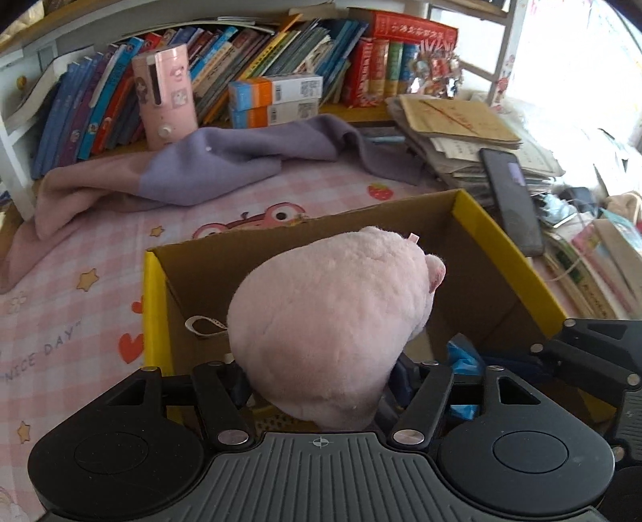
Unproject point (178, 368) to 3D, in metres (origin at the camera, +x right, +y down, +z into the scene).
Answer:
(-0.082, 0.052, 0.151)

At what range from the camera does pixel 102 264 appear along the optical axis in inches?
11.59

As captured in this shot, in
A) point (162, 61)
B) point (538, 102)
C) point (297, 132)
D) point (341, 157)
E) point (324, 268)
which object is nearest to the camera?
point (324, 268)

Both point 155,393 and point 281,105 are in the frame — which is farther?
point 281,105

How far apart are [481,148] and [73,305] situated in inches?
22.13

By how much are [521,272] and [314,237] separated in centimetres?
14.8

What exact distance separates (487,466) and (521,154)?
0.498m

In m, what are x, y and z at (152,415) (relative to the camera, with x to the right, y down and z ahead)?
(-0.043, 0.035, 0.062)

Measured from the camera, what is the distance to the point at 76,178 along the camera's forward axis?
291 millimetres

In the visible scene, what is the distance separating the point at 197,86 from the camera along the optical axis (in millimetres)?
385

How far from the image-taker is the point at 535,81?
77.7cm

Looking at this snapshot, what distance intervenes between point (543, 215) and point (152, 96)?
602 millimetres

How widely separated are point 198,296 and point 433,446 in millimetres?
186

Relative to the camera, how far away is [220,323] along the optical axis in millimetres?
229

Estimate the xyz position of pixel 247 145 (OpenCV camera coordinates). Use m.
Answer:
(-0.102, -0.179, 0.370)

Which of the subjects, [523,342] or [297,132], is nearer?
[523,342]

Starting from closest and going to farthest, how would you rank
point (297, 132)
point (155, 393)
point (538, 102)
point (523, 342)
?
1. point (155, 393)
2. point (523, 342)
3. point (297, 132)
4. point (538, 102)

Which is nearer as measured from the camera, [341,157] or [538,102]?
[341,157]

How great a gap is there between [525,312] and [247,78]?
1.607 ft

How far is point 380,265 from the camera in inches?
4.28

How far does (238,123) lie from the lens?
0.415m

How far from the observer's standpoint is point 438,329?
267 mm

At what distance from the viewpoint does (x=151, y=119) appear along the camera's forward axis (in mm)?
338
